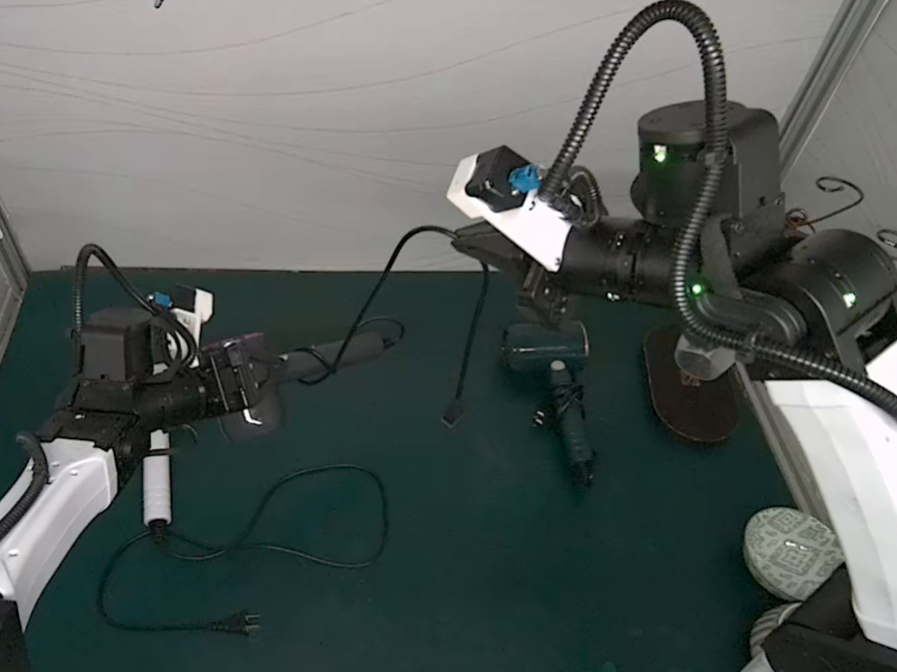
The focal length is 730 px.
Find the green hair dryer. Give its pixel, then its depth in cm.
(584, 446), 99.1 cm
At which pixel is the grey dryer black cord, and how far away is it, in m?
(588, 566), 0.917 m
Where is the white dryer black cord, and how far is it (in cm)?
(249, 637), 85.6 cm
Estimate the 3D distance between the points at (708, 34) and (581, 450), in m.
0.715
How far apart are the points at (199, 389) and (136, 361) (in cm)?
9.0
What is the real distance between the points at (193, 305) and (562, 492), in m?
0.572
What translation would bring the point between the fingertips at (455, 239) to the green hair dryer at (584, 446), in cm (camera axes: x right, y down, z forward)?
23.7, 22.4, 40.6
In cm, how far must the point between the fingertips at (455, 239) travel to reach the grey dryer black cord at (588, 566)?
53.9
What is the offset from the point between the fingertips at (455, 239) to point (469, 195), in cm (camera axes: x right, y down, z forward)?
-1.0, -1.1, -12.0
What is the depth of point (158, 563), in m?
0.918
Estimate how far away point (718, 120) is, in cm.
37.7
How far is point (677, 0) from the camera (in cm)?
36.3
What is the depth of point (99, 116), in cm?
102.2
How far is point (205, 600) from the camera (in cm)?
90.0
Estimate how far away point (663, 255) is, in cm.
45.0
